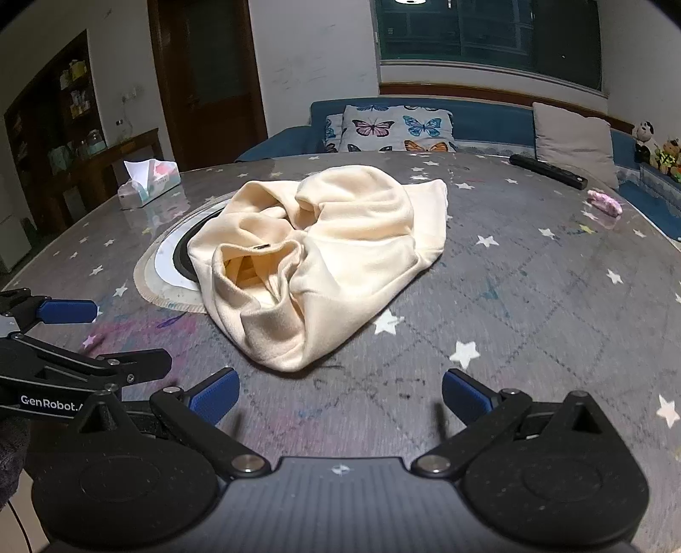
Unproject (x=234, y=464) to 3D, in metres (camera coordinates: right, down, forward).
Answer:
(-0.022, 0.034, 0.055)

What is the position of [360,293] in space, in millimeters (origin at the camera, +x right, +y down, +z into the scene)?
(13, -1, 212)

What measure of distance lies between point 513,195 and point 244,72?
218.2 cm

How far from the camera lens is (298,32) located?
148.7cm

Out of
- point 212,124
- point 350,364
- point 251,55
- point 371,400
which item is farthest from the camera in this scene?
point 212,124

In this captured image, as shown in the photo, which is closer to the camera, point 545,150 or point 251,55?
point 545,150

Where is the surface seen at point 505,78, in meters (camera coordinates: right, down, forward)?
(1.249, -1.641, 1.747)

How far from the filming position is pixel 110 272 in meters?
0.33

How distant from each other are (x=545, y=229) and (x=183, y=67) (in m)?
2.72

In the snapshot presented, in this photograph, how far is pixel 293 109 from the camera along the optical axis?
6.010 ft

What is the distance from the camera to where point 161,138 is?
203.7cm

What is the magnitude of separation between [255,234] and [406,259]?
140 mm

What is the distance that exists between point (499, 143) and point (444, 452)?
1985 mm

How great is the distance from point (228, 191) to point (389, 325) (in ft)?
1.35

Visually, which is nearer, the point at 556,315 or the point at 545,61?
the point at 556,315

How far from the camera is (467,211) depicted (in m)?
0.35

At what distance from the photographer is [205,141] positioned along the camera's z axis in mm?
2129

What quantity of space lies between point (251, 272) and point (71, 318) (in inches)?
6.10

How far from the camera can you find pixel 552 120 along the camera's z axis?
1343 millimetres

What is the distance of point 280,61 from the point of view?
162.8 cm

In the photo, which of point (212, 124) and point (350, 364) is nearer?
point (350, 364)

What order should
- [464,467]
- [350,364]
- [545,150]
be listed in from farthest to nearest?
[545,150] > [350,364] > [464,467]

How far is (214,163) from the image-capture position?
2.24 meters
